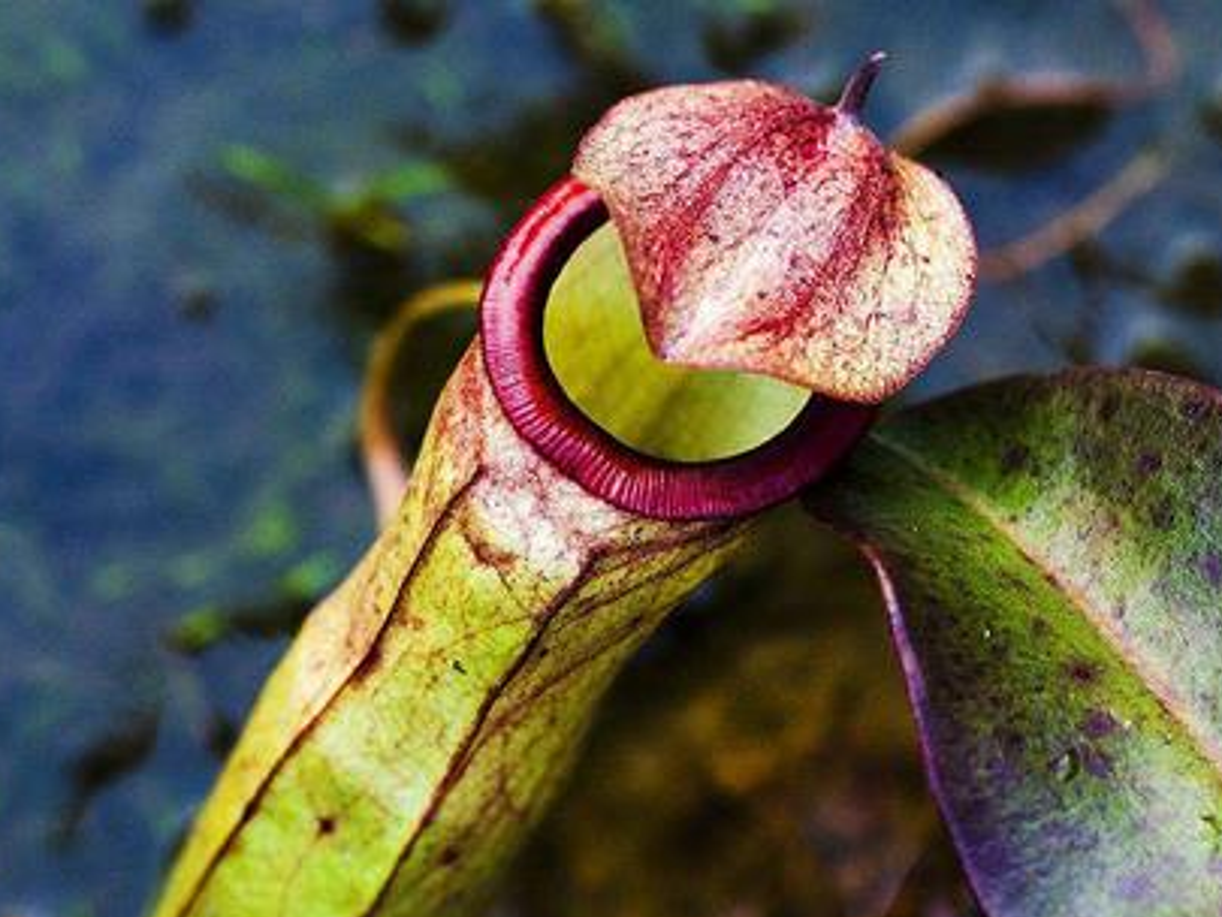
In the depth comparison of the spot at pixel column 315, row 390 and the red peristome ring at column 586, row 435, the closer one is the red peristome ring at column 586, row 435.
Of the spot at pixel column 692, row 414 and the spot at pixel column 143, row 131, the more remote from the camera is the spot at pixel column 143, row 131.
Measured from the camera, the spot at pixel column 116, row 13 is 0.407 m away.
